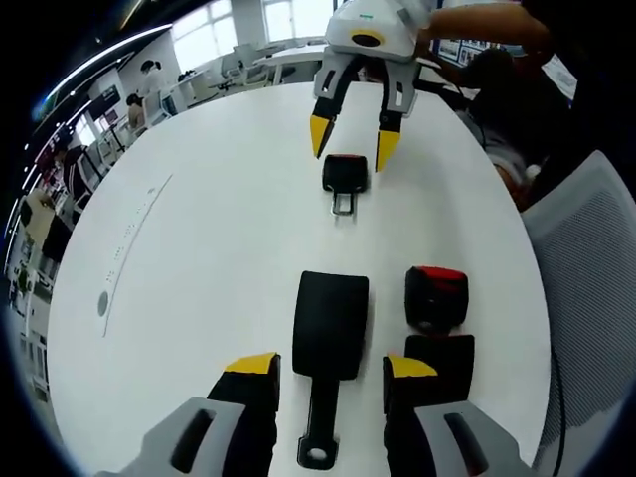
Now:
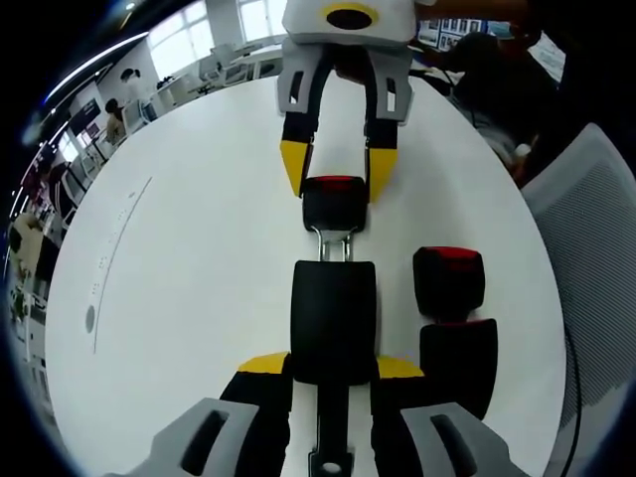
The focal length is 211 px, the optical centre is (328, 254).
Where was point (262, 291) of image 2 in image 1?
[272, 292]
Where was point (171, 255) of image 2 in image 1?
[189, 251]
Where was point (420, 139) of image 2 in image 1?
[429, 160]
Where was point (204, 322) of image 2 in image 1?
[217, 314]
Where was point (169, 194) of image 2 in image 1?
[189, 192]
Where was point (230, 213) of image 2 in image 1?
[247, 218]
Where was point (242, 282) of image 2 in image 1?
[255, 282]
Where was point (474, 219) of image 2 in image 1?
[470, 242]
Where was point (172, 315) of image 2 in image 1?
[187, 306]
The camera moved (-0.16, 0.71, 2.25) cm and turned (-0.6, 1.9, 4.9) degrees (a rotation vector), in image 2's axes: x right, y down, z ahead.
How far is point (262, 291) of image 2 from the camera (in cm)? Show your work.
Same point in image 1: (272, 292)
Lens distortion: small
Corrected for the turn = (272, 292) rotated by (0.6, -1.9, -4.9) degrees = (268, 295)
Disparity in x = 268 − 262 = 6 px, too small to triangulate
Depth ≈ 15.2 cm
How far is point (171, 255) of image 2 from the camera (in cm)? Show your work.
Same point in image 1: (189, 251)
Lens distortion: too large to triangulate
Depth ≈ 17.2 cm
